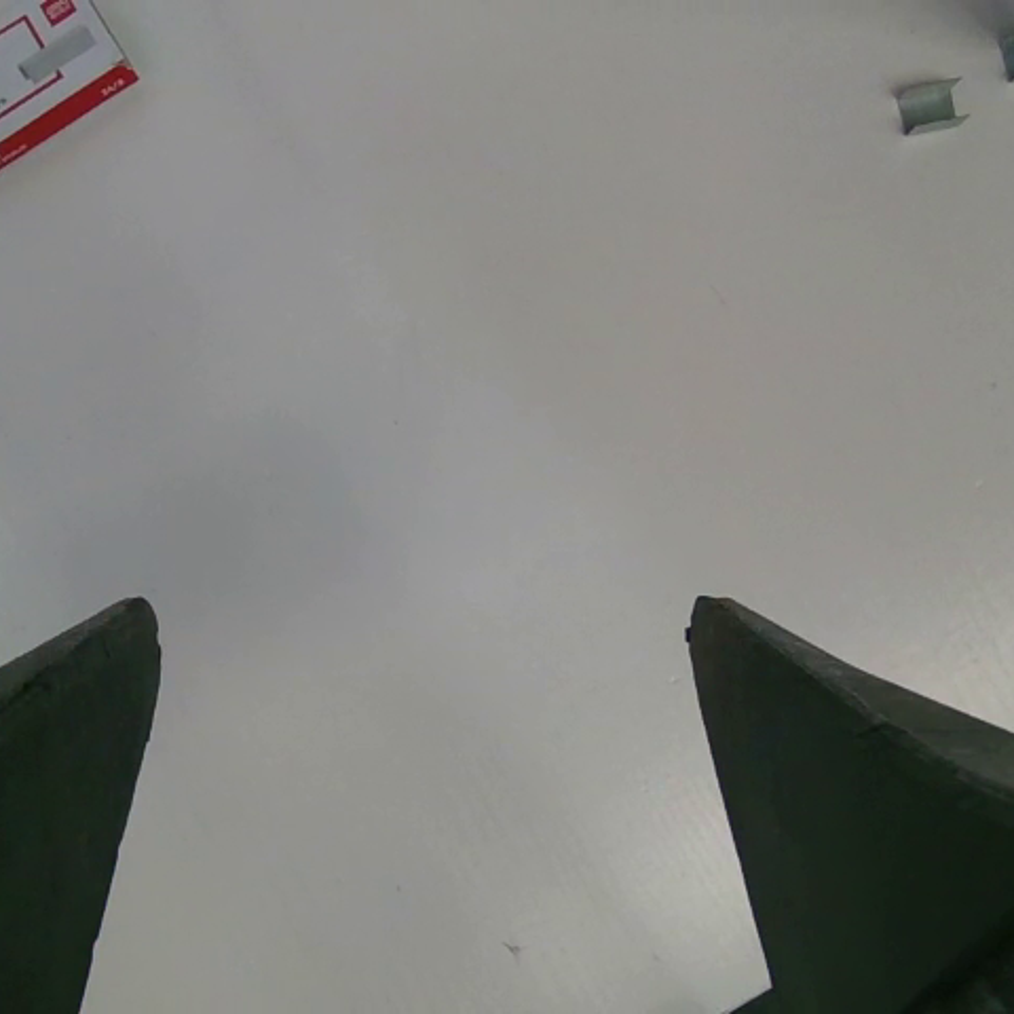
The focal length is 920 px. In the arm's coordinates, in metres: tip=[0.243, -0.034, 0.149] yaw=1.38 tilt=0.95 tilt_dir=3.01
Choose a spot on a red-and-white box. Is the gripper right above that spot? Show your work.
Red-and-white box: at (34, 74)
Where the gripper would land: (469, 597)
Gap right in the picture ~ -0.139 m
Gap up in the picture ~ 0.170 m
Picture right, in the arm's axes = (cos(yaw), sin(yaw)) = (cos(1.38), sin(1.38)) = (0.190, 0.982)
Picture up, in the arm's axes = (-sin(yaw), cos(yaw)) = (-0.982, 0.190)
Move = gap right * picture right + gap up * picture up = -0.139 * (0.190, 0.982) + 0.170 * (-0.982, 0.190) = (-0.193, -0.104) m
Target = tip + move = (0.243, -0.034) + (-0.193, -0.104) = (0.050, -0.138) m
Distance to move = sqrt((-0.193)**2 + (-0.104)**2) = 0.219 m
Lined up (within 0.02 m)? 0.219 >= 0.02, so no
